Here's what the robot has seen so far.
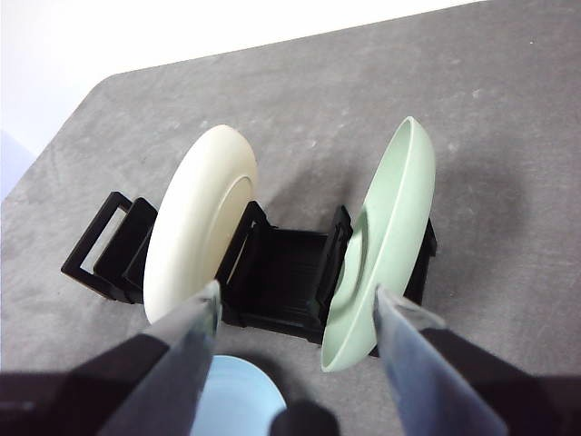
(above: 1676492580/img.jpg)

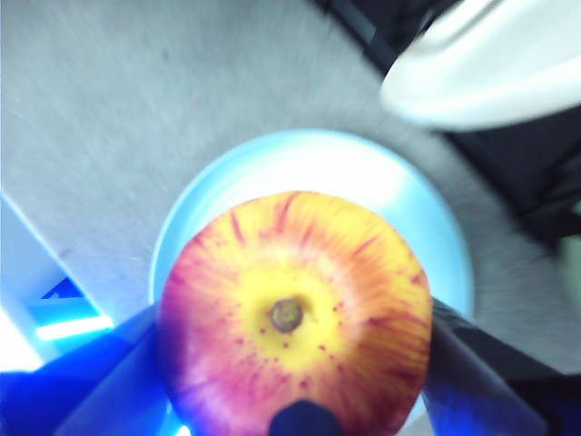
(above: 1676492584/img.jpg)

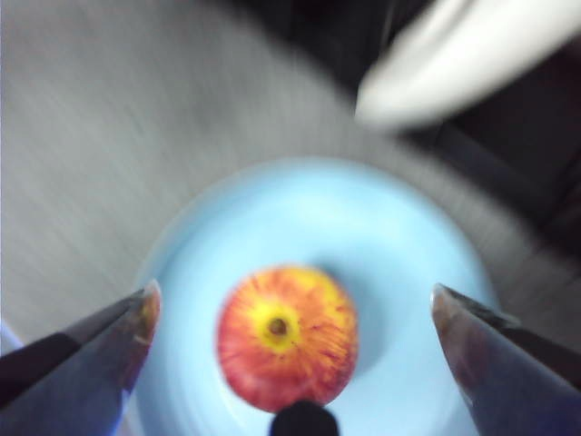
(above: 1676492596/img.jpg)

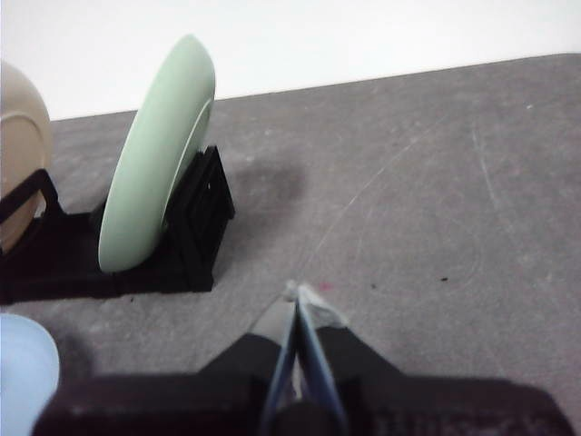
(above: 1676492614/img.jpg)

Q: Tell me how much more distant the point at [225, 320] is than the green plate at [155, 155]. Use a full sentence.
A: Subtracting the depth of the green plate at [155, 155] from that of the point at [225, 320] gives 57 millimetres.
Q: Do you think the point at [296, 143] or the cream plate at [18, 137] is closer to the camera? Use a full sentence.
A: Between the point at [296, 143] and the cream plate at [18, 137], the lens is nearest to the cream plate at [18, 137].
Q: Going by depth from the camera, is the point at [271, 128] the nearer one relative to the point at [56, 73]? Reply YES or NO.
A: YES
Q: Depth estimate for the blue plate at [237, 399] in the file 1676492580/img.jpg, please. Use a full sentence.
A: By my estimate, the blue plate at [237, 399] in the file 1676492580/img.jpg is 383 millimetres from the camera.
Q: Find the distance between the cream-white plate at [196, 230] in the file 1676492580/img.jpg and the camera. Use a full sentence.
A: The camera is separated from the cream-white plate at [196, 230] in the file 1676492580/img.jpg by 311 millimetres.
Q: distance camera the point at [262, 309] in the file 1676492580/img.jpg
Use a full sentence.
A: In camera coordinates, the point at [262, 309] in the file 1676492580/img.jpg has a depth of 425 millimetres.
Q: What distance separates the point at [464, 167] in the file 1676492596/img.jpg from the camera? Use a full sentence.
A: The distance from the camera to the point at [464, 167] in the file 1676492596/img.jpg is 254 millimetres.
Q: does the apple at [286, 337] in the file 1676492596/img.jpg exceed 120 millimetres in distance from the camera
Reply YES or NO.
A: YES
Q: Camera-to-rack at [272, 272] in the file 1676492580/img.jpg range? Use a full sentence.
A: The range from the camera to the rack at [272, 272] in the file 1676492580/img.jpg is 451 millimetres.
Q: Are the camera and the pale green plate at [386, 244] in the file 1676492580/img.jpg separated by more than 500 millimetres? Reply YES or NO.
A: NO
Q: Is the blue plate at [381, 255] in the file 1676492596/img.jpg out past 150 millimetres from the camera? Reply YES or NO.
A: YES
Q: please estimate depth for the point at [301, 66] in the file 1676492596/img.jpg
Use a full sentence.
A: The point at [301, 66] in the file 1676492596/img.jpg lies at roughly 291 millimetres from the camera.
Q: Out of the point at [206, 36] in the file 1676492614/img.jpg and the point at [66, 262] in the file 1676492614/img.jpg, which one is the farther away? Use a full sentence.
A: Between the point at [206, 36] in the file 1676492614/img.jpg and the point at [66, 262] in the file 1676492614/img.jpg, the one lying at greater depth is the point at [206, 36] in the file 1676492614/img.jpg.
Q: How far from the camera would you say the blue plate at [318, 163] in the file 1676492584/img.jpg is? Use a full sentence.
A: The camera is separated from the blue plate at [318, 163] in the file 1676492584/img.jpg by 278 millimetres.
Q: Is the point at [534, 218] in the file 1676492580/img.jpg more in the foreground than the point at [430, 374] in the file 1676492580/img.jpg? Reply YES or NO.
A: NO
